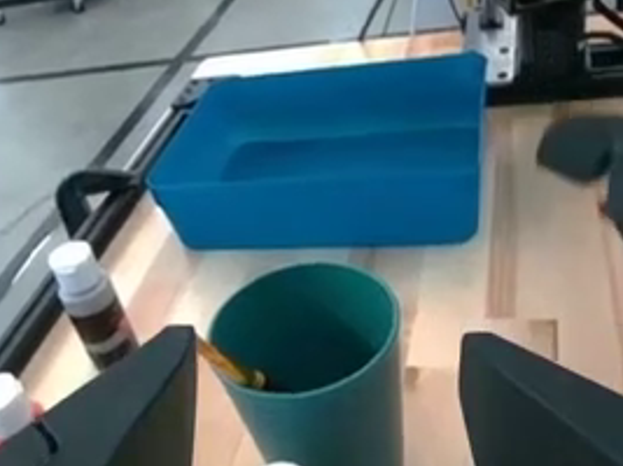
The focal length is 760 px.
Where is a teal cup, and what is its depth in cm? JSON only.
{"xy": [309, 322], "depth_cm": 37.5}
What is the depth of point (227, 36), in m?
3.41
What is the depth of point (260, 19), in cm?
347.9
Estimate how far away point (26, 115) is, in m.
3.19
